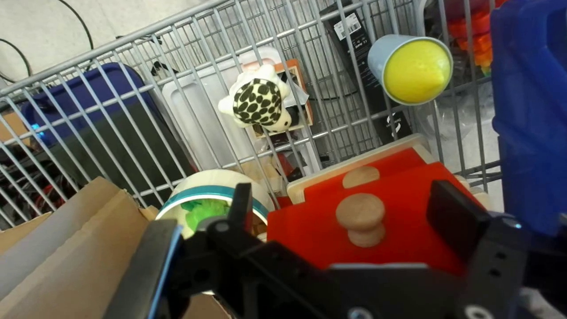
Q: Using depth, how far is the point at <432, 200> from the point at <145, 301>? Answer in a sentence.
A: The Euclidean distance from the point at <432, 200> to the point at <145, 301> measures 134 millimeters.
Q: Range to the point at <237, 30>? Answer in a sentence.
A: The camera depth at the point at <237, 30> is 878 millimeters.
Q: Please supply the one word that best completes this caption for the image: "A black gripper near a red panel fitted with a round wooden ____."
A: Knob
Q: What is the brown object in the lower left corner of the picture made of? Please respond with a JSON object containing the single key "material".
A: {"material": "cardboard"}
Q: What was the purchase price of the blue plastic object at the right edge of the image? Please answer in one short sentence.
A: The price cannot be determined from the photo.
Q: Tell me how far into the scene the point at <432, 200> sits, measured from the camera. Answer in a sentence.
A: From the lens, the point at <432, 200> is about 159 millimeters away.
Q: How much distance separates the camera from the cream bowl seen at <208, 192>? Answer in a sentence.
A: From where the picture was taken, the cream bowl seen at <208, 192> is about 294 millimeters away.
